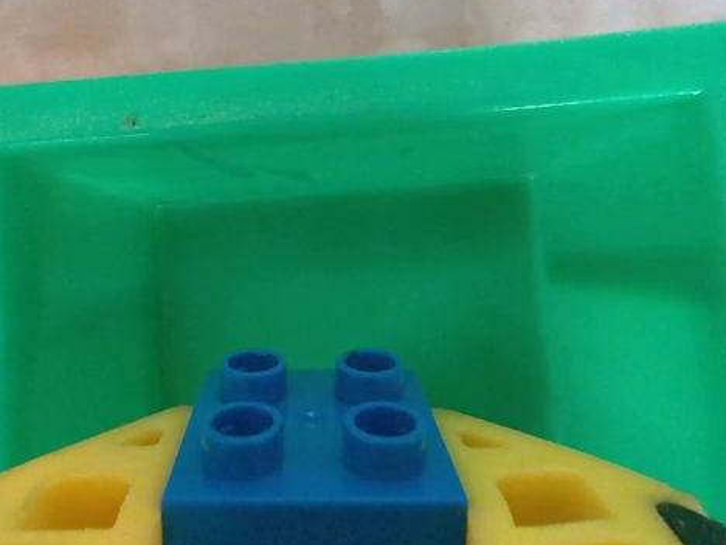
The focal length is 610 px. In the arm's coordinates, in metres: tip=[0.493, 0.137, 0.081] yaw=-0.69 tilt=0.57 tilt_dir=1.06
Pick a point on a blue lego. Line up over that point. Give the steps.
Blue lego: pixel (314, 469)
Going straight down, the gripper lands at: (302, 442)
Error right in the image ≈ 0.004 m
Error up in the image ≈ 0.003 m
Image right, in the arm's axes = (cos(yaw), sin(yaw)) = (cos(-0.69), sin(-0.69)) = (0.771, -0.637)
Image up, in the arm's axes = (-sin(yaw), cos(yaw)) = (0.637, 0.771)
Move = error right · image right + error up · image up = 0.004 · (0.771, -0.637) + 0.003 · (0.637, 0.771) = (0.005, 0.000) m
Goal = tip + move = (0.493, 0.137) + (0.005, 0.000) = (0.498, 0.137) m
Length of the move = √(0.005² + 0.000²) = 0.005 m
Lined up before moving (within 0.02 m)? 0.005 < 0.02, so yes
